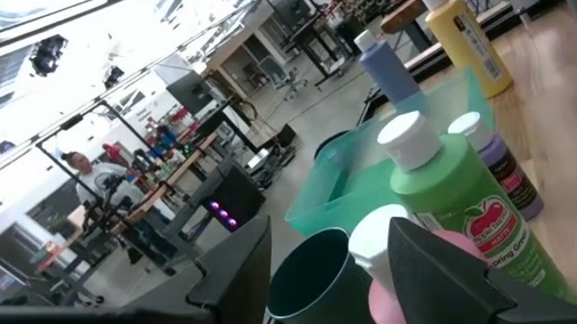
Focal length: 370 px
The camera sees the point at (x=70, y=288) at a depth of 3.44 m.
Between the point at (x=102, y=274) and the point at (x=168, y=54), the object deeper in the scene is the point at (x=168, y=54).
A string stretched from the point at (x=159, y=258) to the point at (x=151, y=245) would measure 0.14 m.
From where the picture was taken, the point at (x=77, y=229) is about 3.41 m away.
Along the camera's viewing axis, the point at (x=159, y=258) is 3.30 m out.
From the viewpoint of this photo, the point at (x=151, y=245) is 3.27 m away.
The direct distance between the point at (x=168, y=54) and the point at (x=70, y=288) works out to 2.75 m.
